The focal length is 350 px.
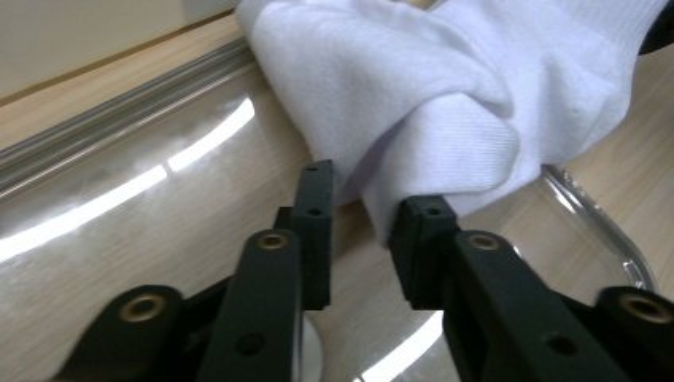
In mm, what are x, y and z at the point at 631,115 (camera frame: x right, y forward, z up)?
(169, 196, 43)

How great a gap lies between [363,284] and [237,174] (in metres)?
0.06

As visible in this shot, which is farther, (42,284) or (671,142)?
(671,142)

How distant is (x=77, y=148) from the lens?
0.12 meters

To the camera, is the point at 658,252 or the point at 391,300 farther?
the point at 658,252

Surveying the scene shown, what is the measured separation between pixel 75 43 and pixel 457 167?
0.13 m

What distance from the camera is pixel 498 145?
0.10 meters

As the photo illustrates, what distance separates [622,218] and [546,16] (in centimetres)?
11.3

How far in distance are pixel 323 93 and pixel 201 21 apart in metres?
0.08

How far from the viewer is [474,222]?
143 mm

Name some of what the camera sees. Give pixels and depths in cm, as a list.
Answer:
- white sock [444, 88]: 9.3 cm

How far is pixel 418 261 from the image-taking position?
81 mm

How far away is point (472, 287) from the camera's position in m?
0.06

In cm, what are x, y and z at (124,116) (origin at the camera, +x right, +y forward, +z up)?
(-7.8, 12.5, 2.7)

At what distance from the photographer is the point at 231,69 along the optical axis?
143 mm

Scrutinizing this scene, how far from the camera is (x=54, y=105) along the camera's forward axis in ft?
0.40

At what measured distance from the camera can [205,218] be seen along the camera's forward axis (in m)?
0.12

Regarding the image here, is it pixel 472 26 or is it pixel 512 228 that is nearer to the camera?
pixel 472 26
